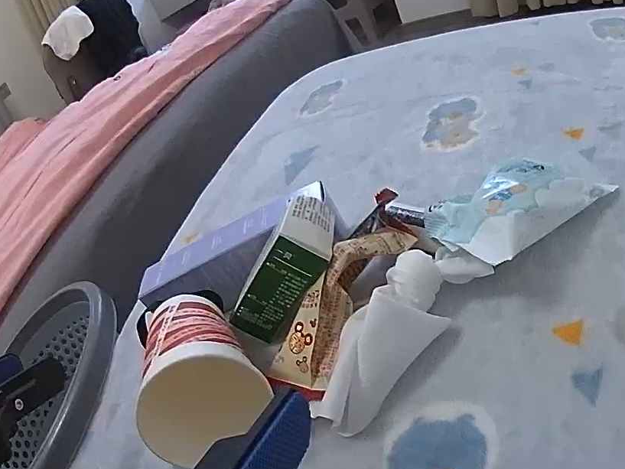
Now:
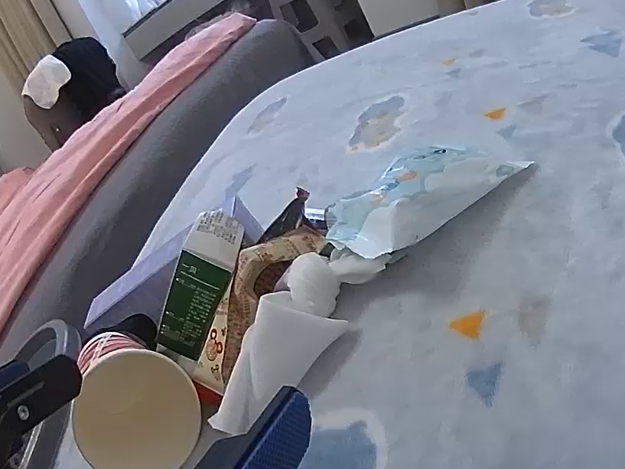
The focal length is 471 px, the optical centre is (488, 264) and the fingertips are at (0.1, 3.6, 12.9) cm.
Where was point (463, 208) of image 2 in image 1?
[560, 223]
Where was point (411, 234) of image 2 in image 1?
[522, 243]
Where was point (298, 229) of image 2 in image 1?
[385, 224]
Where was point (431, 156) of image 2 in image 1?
[532, 171]
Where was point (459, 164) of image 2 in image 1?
[561, 182]
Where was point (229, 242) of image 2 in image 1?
[325, 230]
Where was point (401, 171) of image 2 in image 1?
[508, 183]
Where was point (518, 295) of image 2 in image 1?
[614, 309]
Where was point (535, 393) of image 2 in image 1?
out of view
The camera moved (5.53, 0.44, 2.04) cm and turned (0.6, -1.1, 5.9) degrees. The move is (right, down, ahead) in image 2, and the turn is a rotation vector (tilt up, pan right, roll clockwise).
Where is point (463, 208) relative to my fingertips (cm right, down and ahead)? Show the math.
In image 1: (560, 223)
Lens distortion: small
With the camera's turn undone = (560, 223) rotated by (-0.6, 1.1, -5.9) degrees = (565, 220)
Parallax in x = 565 − 463 = 102 px
Pixels from centre = 565 − 488 = 77 px
Depth = (focal length × move right − pixels from centre × move ahead) / parallax = (471 × 5.53 − 77 × 2.04) / 102 = (2604.63 − 157.08) / 102 = 2447.55 / 102 = 24.0 cm
Right of the camera = (x − centre x) × depth / focal length = (463 − 488) × 24.0 / 471 = -1.3 cm
Down from the camera = (y − centre y) × depth / focal length = (208 − 264) × 24.0 / 471 = -2.9 cm
Offset = (right, down, depth) − fingertips = (-1.3, -2.9, 24.0) − (0.1, 3.6, 12.9) = (-1.4, -6.5, 11.1) cm
Between the fingers? no
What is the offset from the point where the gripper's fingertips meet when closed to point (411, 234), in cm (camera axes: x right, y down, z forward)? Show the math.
In image 1: (522, 243)
Lens distortion: small
With the camera's turn undone = (522, 243) rotated by (-0.6, 1.1, -5.9) degrees = (529, 244)
Parallax in x = 529 − 411 = 118 px
Pixels from centre = 529 − 488 = 41 px
Depth = (focal length × move right − pixels from centre × move ahead) / parallax = (471 × 5.53 − 41 × 2.04) / 118 = (2604.63 − 83.64) / 118 = 2520.99 / 118 = 21.4 cm
Right of the camera = (x − centre x) × depth / focal length = (411 − 488) × 21.4 / 471 = -3.5 cm
Down from the camera = (y − centre y) × depth / focal length = (234 − 264) × 21.4 / 471 = -1.4 cm
Offset = (right, down, depth) − fingertips = (-3.5, -1.4, 21.4) − (0.1, 3.6, 12.9) = (-3.6, -5.0, 8.5) cm
Between the fingers? no
